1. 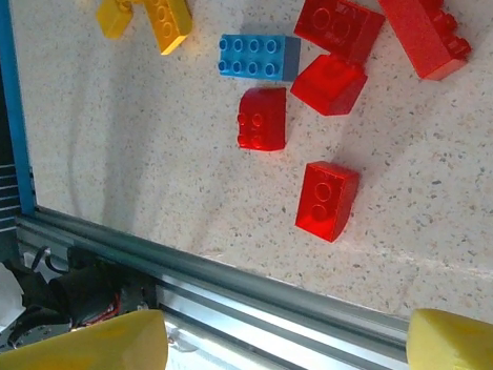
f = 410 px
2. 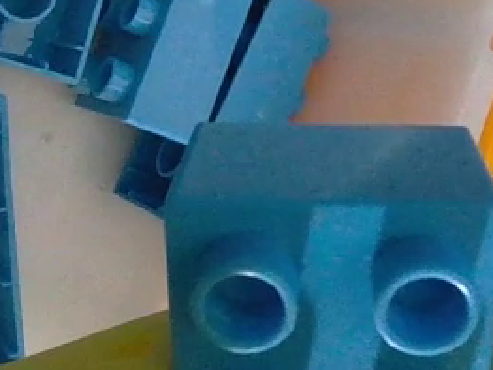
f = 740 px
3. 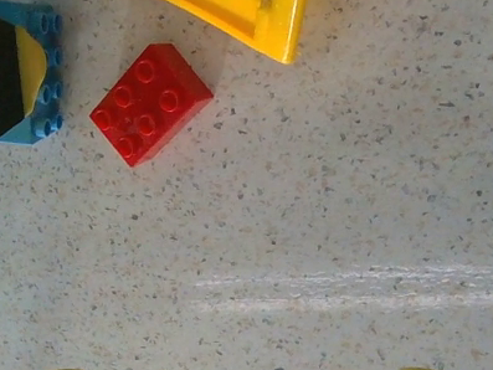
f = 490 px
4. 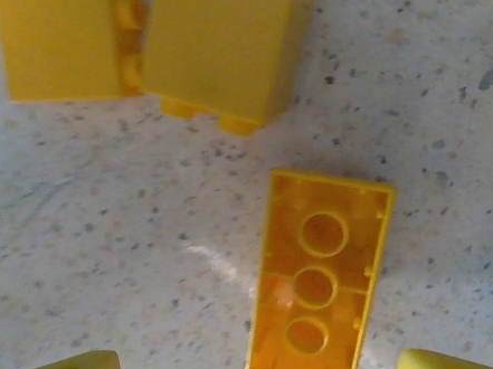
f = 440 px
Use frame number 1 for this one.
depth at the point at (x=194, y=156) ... 39.7 cm
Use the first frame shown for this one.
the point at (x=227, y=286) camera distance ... 40.6 cm
